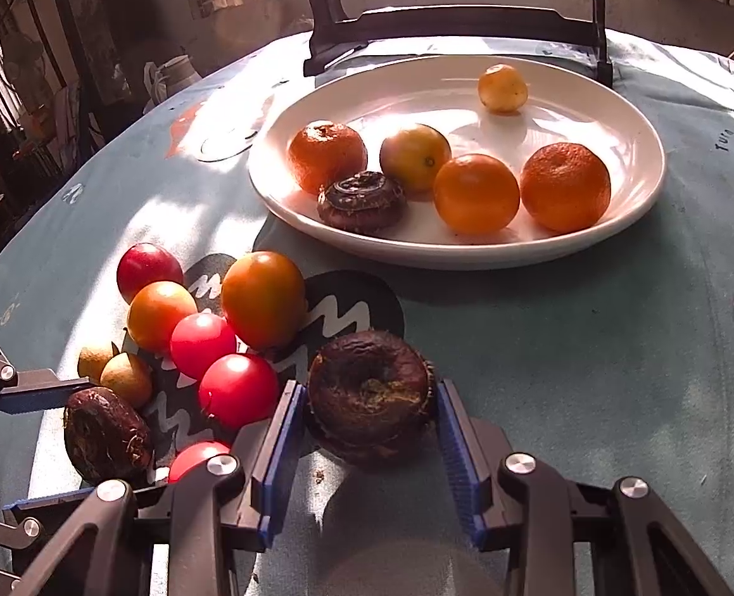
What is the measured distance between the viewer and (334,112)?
28.2 centimetres

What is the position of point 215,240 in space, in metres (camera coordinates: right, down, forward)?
(-0.095, -0.035, 0.230)

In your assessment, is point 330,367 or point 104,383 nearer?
point 330,367

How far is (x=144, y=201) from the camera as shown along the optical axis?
292 mm

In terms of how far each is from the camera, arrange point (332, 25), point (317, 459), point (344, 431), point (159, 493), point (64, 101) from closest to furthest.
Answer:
point (159, 493) → point (344, 431) → point (317, 459) → point (332, 25) → point (64, 101)

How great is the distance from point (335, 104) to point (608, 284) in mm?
241

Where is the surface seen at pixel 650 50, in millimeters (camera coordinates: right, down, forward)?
(387, -338, 345)

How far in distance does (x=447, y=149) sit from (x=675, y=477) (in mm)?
179

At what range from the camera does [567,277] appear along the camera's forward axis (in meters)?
0.157

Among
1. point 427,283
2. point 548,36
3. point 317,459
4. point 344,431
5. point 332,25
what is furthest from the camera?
point 332,25

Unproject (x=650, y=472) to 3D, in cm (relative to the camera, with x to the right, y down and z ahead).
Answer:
(9.6, 6.0, 9.7)

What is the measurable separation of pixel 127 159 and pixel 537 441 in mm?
463

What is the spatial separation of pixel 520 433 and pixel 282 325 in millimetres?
100

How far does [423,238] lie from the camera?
7.11 inches

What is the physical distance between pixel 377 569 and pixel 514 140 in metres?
0.250

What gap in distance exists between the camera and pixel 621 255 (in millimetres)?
156

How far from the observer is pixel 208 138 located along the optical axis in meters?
0.345

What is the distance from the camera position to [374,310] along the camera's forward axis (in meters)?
0.169

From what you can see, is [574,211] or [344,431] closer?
[344,431]

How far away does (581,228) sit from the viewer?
0.154 meters

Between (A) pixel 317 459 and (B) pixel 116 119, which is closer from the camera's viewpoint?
(A) pixel 317 459

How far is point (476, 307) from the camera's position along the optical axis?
15.9 centimetres

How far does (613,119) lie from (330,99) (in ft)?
0.711
